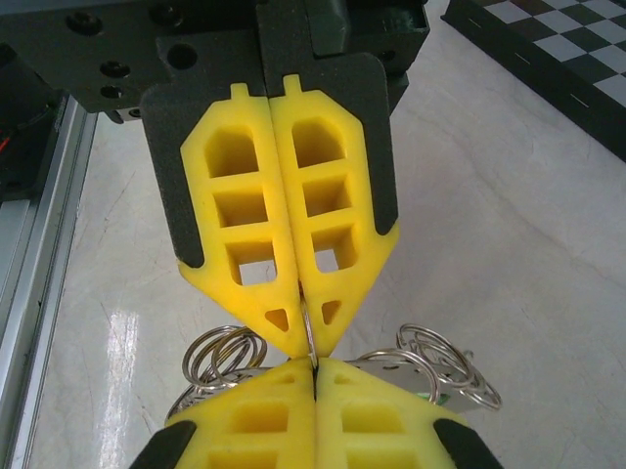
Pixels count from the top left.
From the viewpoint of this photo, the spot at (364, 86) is 8.3 centimetres away.
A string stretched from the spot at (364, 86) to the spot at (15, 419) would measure 28.0 centimetres.
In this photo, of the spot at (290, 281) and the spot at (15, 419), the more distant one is the spot at (15, 419).
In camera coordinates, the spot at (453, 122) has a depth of 39.3 centimetres.
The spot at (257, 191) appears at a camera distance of 8.3 centimetres.
